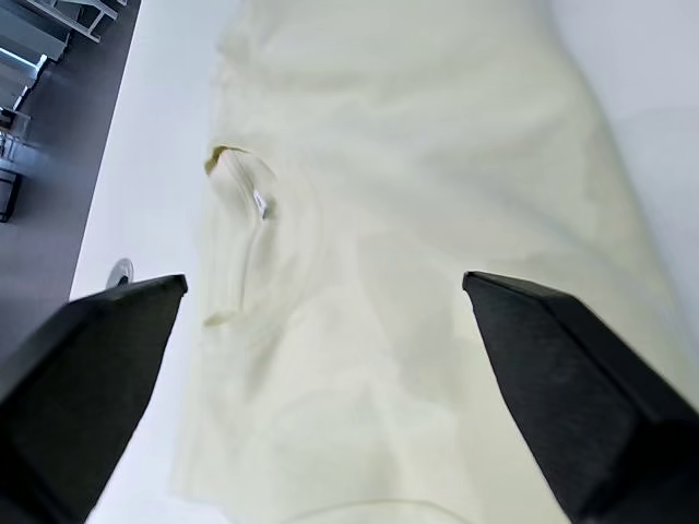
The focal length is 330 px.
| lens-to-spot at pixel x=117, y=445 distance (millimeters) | 70 |
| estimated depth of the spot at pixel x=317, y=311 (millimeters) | 187 |
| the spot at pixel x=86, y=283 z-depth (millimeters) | 432 |
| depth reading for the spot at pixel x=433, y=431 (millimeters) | 138 |
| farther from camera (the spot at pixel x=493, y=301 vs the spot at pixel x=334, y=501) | spot at pixel x=334, y=501 |
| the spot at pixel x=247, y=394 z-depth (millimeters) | 208 |
